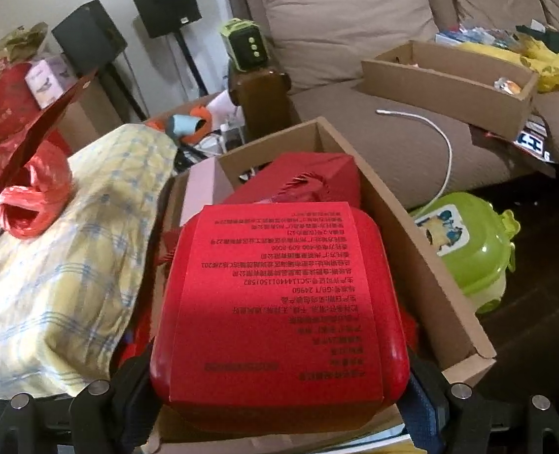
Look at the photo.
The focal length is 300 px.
Prompt: what depth is the point at (423, 297) at
A rough figure will do.
Response: 23 cm

Prompt: quick q: the point at (464, 147) farther from cam than the point at (296, 64)? Return a boolean.
Response: false

Prompt: Is the point at (196, 111) farther from the camera than the point at (530, 336)? Return a boolean.
Response: true

Prompt: please estimate depth for the point at (230, 124)
A rough figure will do.
Response: 62 cm

Prompt: Looking at this photo, what's the depth of the point at (182, 52)? A rough figure will do.
Response: 89 cm

